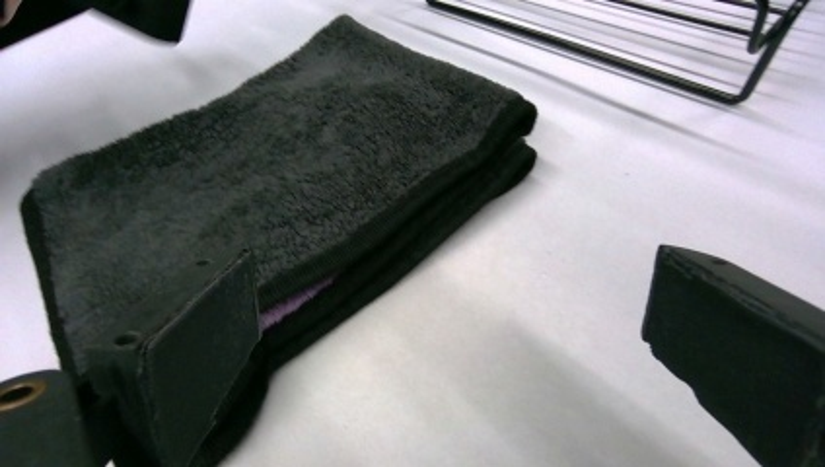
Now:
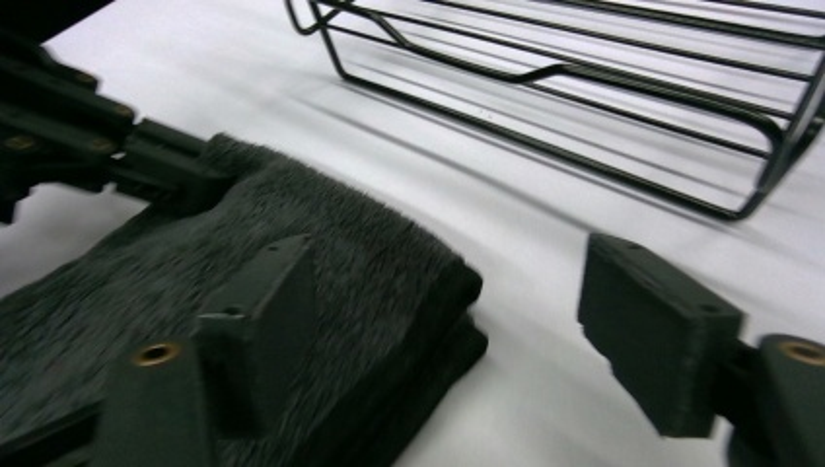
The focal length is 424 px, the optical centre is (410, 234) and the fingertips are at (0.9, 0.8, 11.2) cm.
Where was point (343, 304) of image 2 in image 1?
[431, 127]
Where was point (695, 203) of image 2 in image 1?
[704, 90]
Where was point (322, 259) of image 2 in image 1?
[417, 100]
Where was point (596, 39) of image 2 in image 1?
out of view
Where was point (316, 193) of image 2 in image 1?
[411, 62]
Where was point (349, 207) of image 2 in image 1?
[438, 70]
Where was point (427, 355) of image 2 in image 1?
[490, 159]
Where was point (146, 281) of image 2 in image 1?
[286, 106]
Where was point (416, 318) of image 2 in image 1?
[487, 132]
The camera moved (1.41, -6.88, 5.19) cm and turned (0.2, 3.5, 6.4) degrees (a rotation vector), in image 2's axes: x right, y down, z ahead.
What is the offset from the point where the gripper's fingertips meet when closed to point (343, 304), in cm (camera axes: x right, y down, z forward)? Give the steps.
Match in image 1: (431, 127)
Lens distortion: small
Corrected for the turn = (431, 127) rotated by (-0.2, -3.5, -6.4) degrees = (393, 128)
Shift in y = 128 - 304 = -176 px
Pixels from centre = 128 - 234 = -106 px
Depth = (focal length * move down - pixels from centre * move ahead) / shift = (424 * (-6.88) - (-106) * 5.19) / (-176) = (-2917.12 - (-550.14)) / (-176) = -2366.98 / (-176) = 13.4 cm
Right of the camera = (x - centre x) * depth / focal length = (343 - 410) * 13.4 / 424 = -2.1 cm
Down from the camera = (y - centre y) * depth / focal length = (304 - 234) * 13.4 / 424 = 2.2 cm
From the fingertips = (right, down, depth) - fingertips = (-2.1, 2.2, 13.4) - (0.9, 0.8, 11.2) = (-3.0, 1.4, 2.2) cm
Would the fingertips close on that exact spot? no
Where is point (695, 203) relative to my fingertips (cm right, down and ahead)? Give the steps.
Match in image 1: (704, 90)
Lens distortion: small
Corrected for the turn = (704, 90) rotated by (-0.2, -3.5, -6.4) degrees = (650, 68)
Shift in y = 68 - 203 = -135 px
Pixels from centre = 68 - 234 = -166 px
Depth = (focal length * move down - pixels from centre * move ahead) / shift = (424 * (-6.88) - (-166) * 5.19) / (-135) = (-2917.12 - (-861.54)) / (-135) = -2055.58 / (-135) = 15.2 cm
Right of the camera = (x - centre x) * depth / focal length = (695 - 410) * 15.2 / 424 = 10.2 cm
Down from the camera = (y - centre y) * depth / focal length = (203 - 234) * 15.2 / 424 = -1.1 cm
From the fingertips = (right, down, depth) - fingertips = (10.2, -1.1, 15.2) - (0.9, 0.8, 11.2) = (9.3, -1.9, 4.0) cm
Would the fingertips close on that exact spot? no
